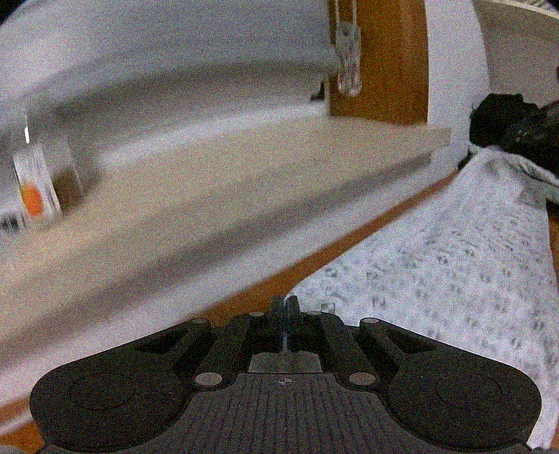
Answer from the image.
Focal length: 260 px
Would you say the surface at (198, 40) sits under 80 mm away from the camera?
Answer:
no
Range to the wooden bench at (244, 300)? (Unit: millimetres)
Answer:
209
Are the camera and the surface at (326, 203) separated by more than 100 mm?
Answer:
yes
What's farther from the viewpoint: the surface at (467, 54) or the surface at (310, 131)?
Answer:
surface at (467, 54)
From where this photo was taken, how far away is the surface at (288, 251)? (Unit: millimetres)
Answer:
240
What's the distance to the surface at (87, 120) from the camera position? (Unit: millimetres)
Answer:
154
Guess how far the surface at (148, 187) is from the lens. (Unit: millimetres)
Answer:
138
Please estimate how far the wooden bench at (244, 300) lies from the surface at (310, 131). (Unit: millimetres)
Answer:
162
